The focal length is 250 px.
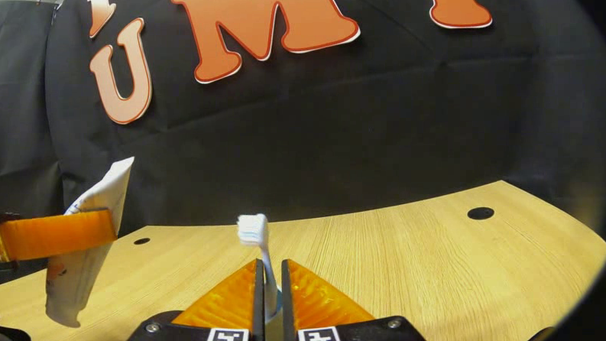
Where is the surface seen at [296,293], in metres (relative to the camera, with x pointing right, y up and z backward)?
(-0.001, -0.069, -0.107)

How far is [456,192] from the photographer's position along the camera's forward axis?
1.539 feet

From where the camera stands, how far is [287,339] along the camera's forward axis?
0.227 ft

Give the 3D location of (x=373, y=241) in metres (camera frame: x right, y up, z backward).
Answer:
(0.120, -0.133, -0.381)

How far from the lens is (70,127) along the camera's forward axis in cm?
55.0

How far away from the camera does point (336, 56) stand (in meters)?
0.406

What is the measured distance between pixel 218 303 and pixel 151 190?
2.290 ft

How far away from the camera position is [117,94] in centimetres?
53.1

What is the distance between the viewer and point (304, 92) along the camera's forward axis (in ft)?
1.470

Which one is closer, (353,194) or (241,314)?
(241,314)

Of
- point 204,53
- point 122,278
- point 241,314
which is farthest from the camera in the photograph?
point 204,53

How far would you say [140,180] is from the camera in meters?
0.639

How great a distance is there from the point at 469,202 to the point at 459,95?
233mm

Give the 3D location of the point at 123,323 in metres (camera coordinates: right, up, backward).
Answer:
(-0.235, -0.253, -0.203)

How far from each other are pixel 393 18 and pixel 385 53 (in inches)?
3.39

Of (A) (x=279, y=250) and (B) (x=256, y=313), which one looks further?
(A) (x=279, y=250)

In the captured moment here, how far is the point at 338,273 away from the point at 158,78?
24.01 inches

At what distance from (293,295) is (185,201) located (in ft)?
2.009

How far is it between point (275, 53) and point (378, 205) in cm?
41.3

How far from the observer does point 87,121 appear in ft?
1.859

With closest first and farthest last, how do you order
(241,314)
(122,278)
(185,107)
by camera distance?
(241,314) → (122,278) → (185,107)

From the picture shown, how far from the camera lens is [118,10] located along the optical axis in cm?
41.0
